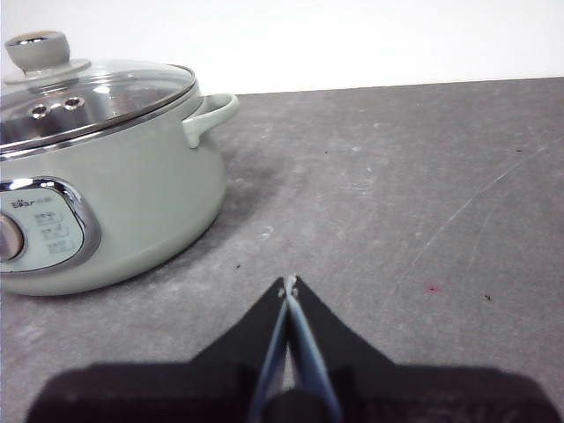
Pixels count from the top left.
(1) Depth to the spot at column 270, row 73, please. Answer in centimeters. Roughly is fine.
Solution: 78 centimeters
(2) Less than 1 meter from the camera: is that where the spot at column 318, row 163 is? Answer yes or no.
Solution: yes
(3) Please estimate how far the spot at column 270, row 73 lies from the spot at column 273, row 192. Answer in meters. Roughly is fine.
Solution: 0.41 meters
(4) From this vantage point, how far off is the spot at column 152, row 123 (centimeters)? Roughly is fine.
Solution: 30 centimeters
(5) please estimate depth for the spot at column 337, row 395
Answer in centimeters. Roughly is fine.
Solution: 7 centimeters
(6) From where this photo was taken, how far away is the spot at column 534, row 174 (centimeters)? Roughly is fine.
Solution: 41 centimeters
